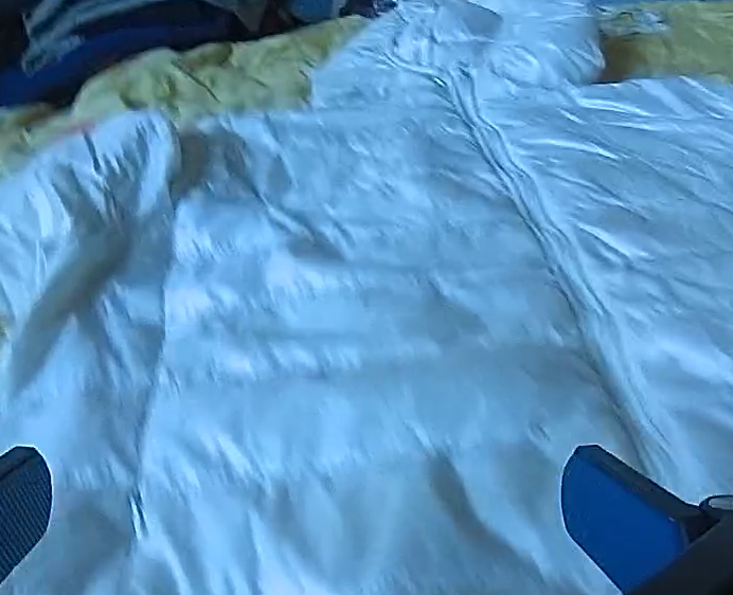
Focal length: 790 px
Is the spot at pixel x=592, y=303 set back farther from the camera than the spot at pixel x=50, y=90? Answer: no
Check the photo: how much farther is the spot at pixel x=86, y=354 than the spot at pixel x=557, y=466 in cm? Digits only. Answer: 7.2
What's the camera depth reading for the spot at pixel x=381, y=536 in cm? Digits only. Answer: 23.3
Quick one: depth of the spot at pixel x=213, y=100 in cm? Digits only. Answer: 64.6
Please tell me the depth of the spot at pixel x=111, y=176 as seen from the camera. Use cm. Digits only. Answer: 40.8
